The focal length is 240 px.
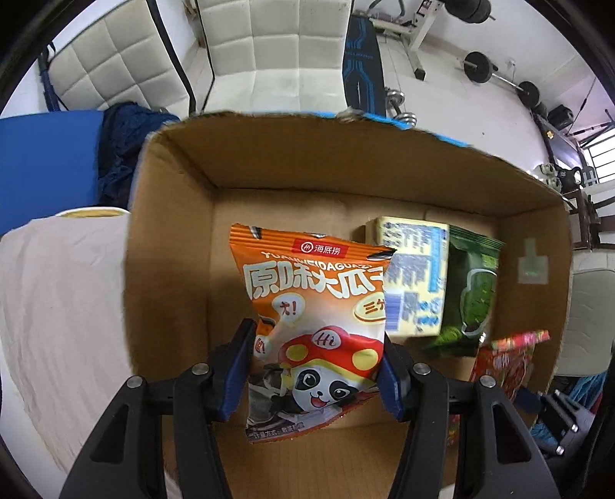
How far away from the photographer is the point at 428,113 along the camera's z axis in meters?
0.998

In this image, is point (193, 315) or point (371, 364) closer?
point (371, 364)

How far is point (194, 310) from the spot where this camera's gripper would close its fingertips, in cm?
9.4

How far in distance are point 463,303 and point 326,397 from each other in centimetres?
14.4

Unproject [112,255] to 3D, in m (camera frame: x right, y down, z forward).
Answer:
(-0.214, -0.005, 0.191)

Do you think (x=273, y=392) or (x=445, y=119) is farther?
(x=445, y=119)

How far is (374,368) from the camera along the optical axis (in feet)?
0.288

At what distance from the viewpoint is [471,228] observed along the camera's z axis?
20.9 centimetres

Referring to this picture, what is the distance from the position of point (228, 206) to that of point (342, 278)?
0.462 feet

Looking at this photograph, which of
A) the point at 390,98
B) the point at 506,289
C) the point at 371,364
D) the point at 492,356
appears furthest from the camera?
the point at 390,98

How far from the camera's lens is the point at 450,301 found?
17.2 cm

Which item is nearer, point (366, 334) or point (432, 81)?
point (366, 334)

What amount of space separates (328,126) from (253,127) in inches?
1.50

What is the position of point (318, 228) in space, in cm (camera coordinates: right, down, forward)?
(0.8, -2.6, 19.9)

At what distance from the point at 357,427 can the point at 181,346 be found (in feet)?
0.626

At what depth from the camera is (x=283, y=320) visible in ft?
0.296

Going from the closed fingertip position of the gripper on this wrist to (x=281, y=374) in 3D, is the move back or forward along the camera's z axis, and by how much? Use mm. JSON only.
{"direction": "back", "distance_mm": 40}

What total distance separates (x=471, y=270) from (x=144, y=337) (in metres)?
0.234

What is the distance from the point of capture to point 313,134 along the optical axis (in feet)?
0.370

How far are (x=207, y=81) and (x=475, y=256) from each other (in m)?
0.817

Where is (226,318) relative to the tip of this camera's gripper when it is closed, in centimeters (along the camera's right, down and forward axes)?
(-7.1, 1.6, 6.1)

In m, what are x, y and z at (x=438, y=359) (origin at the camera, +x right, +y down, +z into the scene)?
(0.134, 0.103, 0.202)

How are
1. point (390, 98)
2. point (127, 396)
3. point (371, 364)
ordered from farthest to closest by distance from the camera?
point (390, 98) → point (371, 364) → point (127, 396)

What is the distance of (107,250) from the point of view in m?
0.190

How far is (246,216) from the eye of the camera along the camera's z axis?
0.195 meters

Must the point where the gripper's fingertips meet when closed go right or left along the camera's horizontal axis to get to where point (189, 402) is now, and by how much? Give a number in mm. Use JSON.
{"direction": "left", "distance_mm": 37}

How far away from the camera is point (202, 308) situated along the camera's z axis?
0.586 ft
